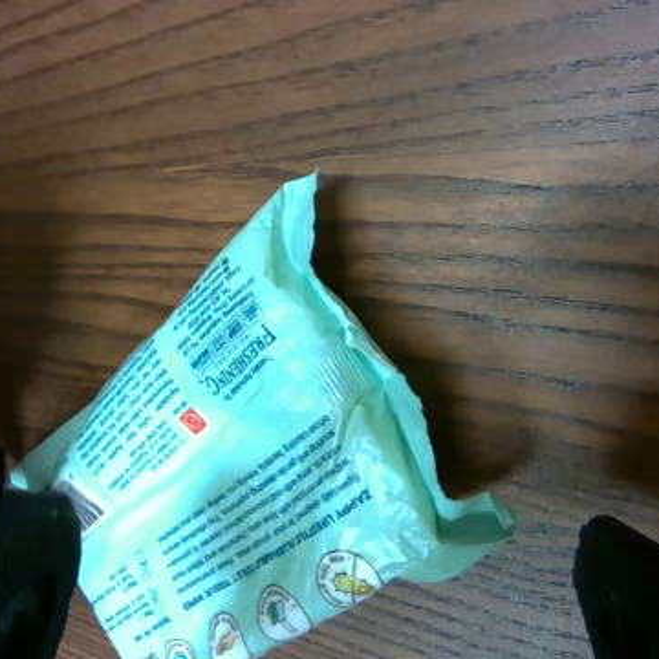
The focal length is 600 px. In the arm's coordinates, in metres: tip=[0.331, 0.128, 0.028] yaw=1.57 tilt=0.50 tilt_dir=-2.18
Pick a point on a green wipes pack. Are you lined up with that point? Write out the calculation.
Green wipes pack: pixel (244, 467)
Spot straight below the gripper: (359, 511)
Error right in the image ≈ -0.026 m
Error up in the image ≈ 0.003 m
Image right, in the arm's axes = (cos(yaw), sin(yaw)) = (cos(1.57), sin(1.57)) = (0.001, 1.000)
Image up, in the arm's axes = (-sin(yaw), cos(yaw)) = (-1.000, 0.001)
Move = error right × image right + error up × image up = -0.026 × (0.001, 1.000) + 0.003 × (-1.000, 0.001) = (-0.003, -0.026) m
Target = tip + move = (0.331, 0.128) + (-0.003, -0.026) = (0.328, 0.102) m
Distance to move = √((-0.003)² + (-0.026)²) = 0.026 m
Lined up (within 0.02 m)? 0.026 ≥ 0.02, so no
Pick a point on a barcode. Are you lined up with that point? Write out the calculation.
Barcode: pixel (68, 487)
Spot straight below the gripper: (359, 511)
Error right in the image ≈ -0.079 m
Error up in the image ≈ -0.013 m, after correcting for the viewing angle (in raw pixels, the point is above the landing spot)
Image right, in the arm's axes = (cos(yaw), sin(yaw)) = (cos(1.57), sin(1.57)) = (0.001, 1.000)
Image up, in the arm's axes = (-sin(yaw), cos(yaw)) = (-1.000, 0.001)
Move = error right × image right + error up × image up = -0.079 × (0.001, 1.000) + (-0.013) × (-1.000, 0.001) = (0.013, -0.079) m
Target = tip + move = (0.331, 0.128) + (0.013, -0.079) = (0.344, 0.049) m
Distance to move = √(0.013² + (-0.079)²) = 0.080 m
Lined up (within 0.02 m)? 0.080 ≥ 0.02, so no
